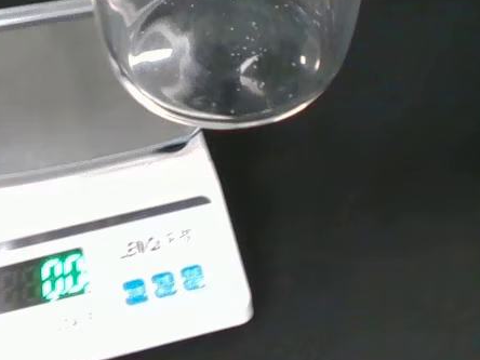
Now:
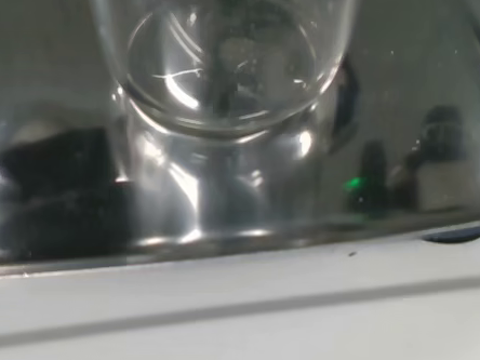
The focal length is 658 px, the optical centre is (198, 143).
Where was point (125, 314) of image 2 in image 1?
[77, 184]
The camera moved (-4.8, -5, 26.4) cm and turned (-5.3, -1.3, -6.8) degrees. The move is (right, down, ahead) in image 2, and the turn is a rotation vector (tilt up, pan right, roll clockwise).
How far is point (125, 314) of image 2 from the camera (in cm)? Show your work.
In image 1: (77, 184)
Lens distortion: small
With the camera's turn undone = (77, 184) rotated by (5.3, 1.3, 6.8) degrees = (92, 110)
Shift in y = 110 - 314 = -204 px
Pixels from centre = 110 - 143 = -33 px
Depth = (focal length * move down - pixels from centre * move ahead) / shift = (658 * (-5) - (-33) * 26.4) / (-204) = (-3290 - (-871.2)) / (-204) = -2418.8 / (-204) = 11.9 cm
